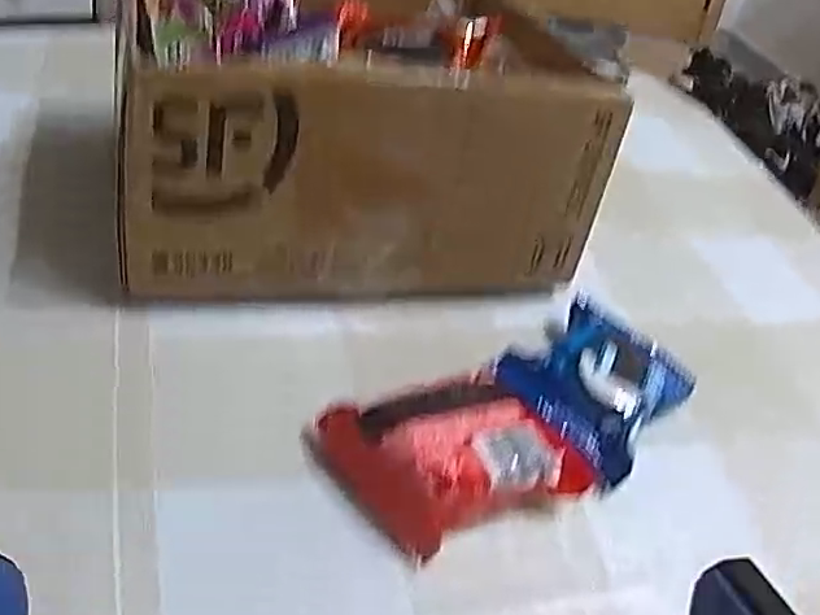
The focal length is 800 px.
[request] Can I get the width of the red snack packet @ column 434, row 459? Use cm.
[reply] Roughly 5.3 cm.
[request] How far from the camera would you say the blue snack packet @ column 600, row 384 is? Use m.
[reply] Roughly 0.303 m.
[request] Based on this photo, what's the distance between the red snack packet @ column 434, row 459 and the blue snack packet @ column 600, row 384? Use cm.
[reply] Roughly 7.9 cm.
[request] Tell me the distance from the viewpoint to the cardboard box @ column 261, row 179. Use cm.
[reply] Roughly 30.8 cm.
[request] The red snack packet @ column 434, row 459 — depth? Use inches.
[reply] Roughly 10.7 in.
